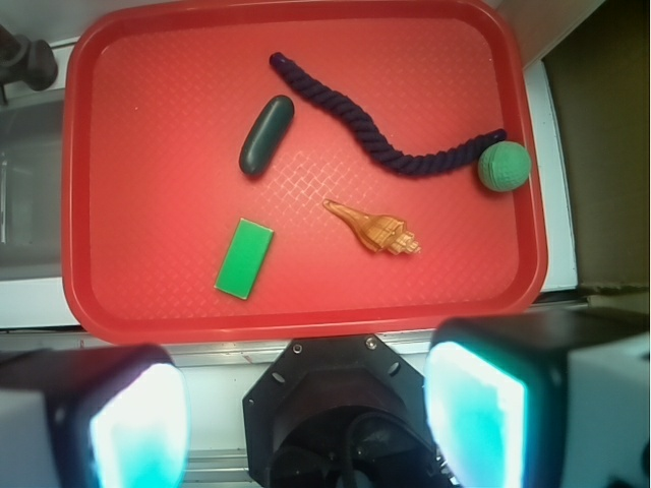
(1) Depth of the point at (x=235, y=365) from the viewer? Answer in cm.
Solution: 27.9
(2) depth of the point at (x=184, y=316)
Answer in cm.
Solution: 27.9
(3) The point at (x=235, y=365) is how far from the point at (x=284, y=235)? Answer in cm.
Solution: 11.7
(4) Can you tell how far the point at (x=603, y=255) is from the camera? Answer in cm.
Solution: 26.5
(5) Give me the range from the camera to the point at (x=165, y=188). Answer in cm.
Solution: 28.5
